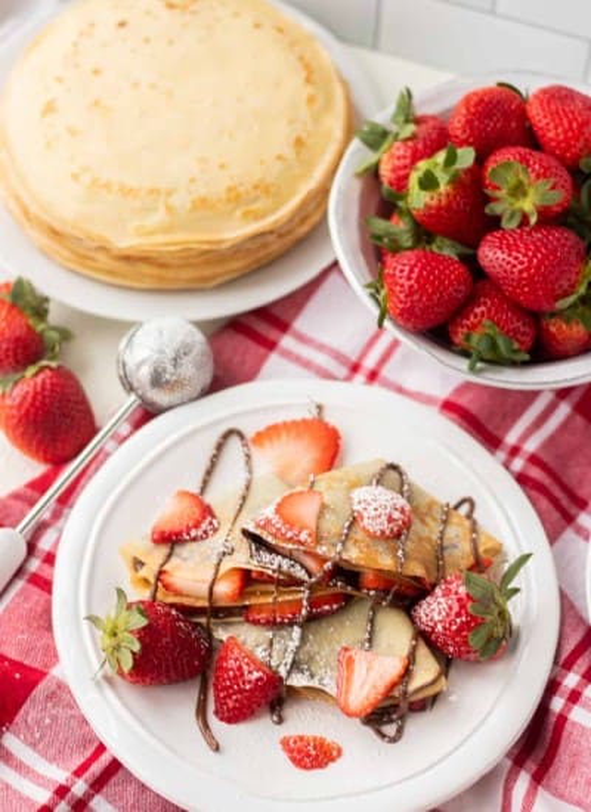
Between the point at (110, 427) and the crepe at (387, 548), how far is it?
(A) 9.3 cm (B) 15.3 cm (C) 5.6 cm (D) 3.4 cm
(B)

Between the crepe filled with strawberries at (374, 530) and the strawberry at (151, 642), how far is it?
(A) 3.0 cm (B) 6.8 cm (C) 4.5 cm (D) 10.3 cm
(D)

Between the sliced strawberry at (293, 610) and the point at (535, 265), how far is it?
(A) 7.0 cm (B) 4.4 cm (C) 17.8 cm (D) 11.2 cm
(C)

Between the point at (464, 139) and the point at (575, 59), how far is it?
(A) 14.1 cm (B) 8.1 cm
(A)

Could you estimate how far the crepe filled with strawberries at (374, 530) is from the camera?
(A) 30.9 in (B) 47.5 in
(A)

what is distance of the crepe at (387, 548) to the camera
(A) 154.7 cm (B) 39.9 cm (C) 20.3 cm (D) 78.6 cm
(D)

